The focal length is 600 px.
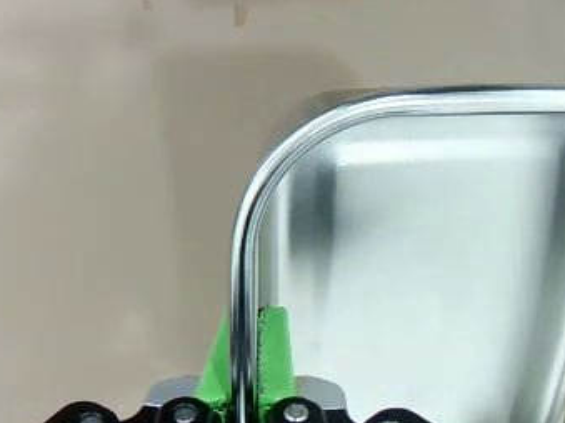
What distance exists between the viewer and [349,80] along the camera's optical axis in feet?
1.161

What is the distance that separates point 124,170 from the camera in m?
0.348

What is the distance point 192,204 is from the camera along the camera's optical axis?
1.172ft

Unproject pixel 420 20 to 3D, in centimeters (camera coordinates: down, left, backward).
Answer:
(-11.6, -8.6, -35.2)

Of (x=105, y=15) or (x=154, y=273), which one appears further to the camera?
(x=154, y=273)

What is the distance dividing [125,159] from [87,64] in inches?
2.40

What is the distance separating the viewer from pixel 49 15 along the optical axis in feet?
1.063

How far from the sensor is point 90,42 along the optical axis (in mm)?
331

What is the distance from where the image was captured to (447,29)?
35.5 cm

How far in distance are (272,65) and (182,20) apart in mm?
59

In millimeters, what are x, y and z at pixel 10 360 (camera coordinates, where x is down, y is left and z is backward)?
(101, 177, -363)

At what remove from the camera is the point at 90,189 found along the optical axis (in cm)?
34.8

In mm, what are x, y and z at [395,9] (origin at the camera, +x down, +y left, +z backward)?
(-122, -70, -349)

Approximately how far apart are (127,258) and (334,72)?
16.8 centimetres

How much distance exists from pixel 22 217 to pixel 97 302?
7.1cm

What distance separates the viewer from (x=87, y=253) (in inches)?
13.99

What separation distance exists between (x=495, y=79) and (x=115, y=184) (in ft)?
0.808

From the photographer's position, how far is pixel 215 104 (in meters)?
0.347

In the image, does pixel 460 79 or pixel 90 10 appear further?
pixel 460 79

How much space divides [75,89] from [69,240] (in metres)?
0.092
